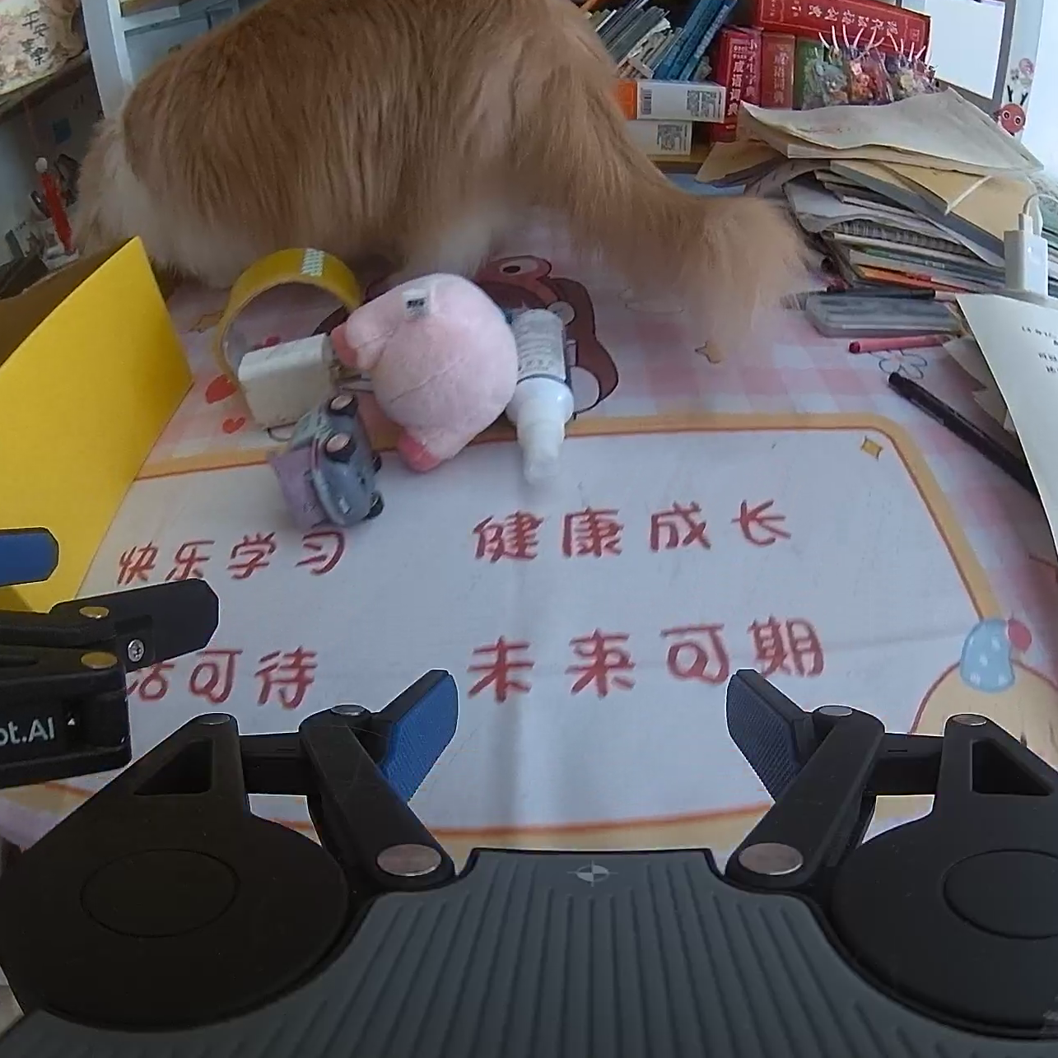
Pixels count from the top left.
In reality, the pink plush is 7 centimeters wide.
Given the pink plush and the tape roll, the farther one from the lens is the tape roll.
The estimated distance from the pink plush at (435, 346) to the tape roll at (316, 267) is 12 centimeters.
